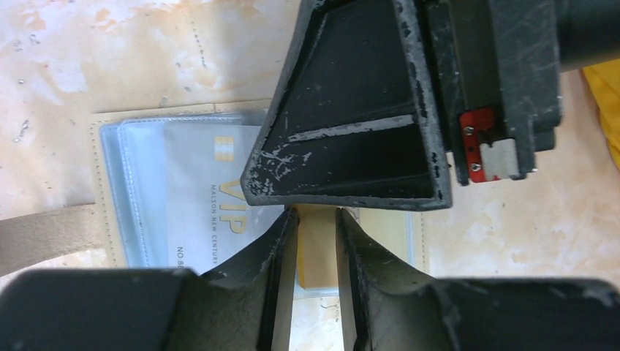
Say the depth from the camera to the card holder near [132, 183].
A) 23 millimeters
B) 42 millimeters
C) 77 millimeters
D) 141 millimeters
D
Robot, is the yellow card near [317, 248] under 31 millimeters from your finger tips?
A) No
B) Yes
B
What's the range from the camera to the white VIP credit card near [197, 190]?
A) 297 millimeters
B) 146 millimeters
B
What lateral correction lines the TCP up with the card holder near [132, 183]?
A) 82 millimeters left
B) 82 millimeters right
A
